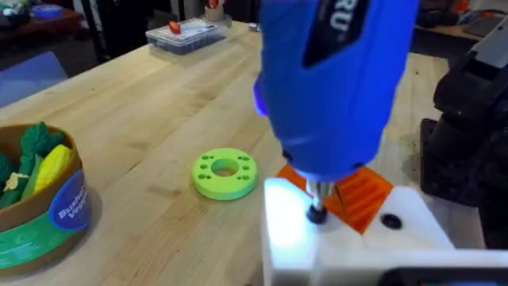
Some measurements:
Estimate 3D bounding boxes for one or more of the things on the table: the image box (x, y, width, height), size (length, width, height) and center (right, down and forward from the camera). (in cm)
- green plastic ring: [192, 148, 65, 52]; [8.5, 8.0, 2.1]; [-3.9, 4.5, 39.3] cm

